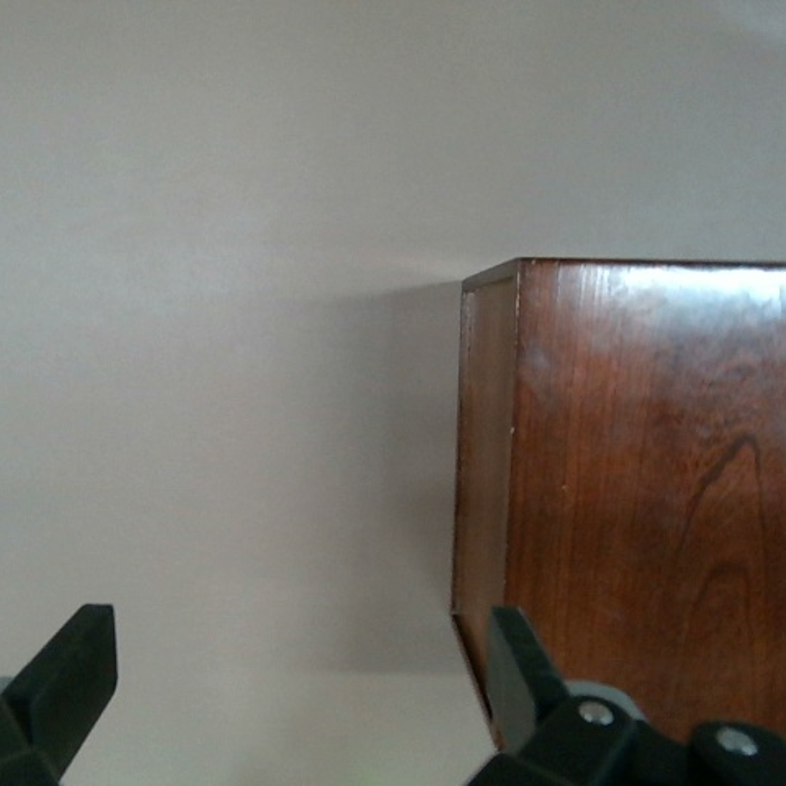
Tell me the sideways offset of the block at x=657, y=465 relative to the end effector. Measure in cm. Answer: 22.2 centimeters to the right.
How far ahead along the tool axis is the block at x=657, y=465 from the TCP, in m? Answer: 0.260 meters.
